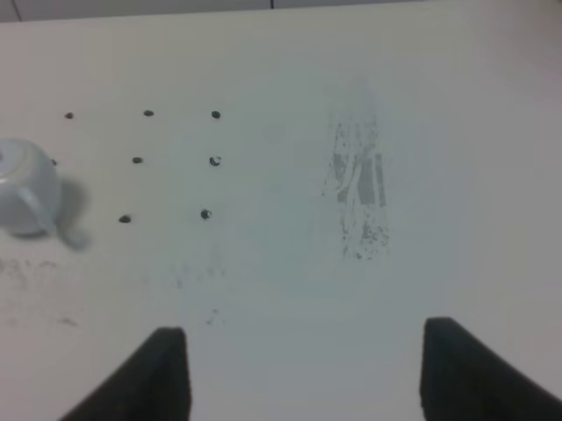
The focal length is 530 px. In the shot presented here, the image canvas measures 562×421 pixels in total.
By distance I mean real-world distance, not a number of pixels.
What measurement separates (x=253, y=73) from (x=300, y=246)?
253 mm

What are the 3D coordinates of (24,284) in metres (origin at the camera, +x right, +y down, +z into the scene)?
(-0.211, 0.058, 0.441)

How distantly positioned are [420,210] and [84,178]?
31.7 centimetres

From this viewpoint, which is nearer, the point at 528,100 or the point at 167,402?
the point at 167,402

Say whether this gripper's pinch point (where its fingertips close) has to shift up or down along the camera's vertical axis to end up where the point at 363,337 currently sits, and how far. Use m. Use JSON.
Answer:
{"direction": "down", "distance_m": 0.060}

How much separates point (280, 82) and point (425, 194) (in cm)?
21.9

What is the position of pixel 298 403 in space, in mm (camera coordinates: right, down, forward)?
(13, 129, 363)

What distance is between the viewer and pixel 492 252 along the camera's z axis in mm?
428

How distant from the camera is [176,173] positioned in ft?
1.676

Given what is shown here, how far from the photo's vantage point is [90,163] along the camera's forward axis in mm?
528

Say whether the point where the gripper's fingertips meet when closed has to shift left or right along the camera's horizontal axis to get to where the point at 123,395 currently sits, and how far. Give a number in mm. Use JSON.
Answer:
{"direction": "left", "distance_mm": 30}

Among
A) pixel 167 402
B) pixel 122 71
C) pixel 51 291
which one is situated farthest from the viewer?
pixel 122 71

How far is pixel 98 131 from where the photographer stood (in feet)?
1.835

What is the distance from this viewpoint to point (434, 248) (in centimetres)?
43.4

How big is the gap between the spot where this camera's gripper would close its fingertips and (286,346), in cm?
27.8

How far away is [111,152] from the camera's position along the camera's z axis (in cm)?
53.7

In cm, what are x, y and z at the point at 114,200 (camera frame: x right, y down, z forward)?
(-15.3, -1.3, 49.4)

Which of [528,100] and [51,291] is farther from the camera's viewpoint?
[528,100]

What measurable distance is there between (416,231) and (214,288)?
17.5 cm

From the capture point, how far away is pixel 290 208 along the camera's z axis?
0.472 meters

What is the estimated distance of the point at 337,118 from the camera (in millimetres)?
545

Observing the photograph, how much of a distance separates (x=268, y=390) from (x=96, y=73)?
1.440ft

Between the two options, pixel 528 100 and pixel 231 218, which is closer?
pixel 231 218

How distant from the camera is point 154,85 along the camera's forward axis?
0.605 meters

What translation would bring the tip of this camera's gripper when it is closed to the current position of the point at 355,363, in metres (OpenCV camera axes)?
(0.049, 0.076, 0.258)

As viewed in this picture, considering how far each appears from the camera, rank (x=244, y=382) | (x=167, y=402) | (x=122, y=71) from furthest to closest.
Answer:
(x=122, y=71)
(x=244, y=382)
(x=167, y=402)

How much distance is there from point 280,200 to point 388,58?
0.793 feet
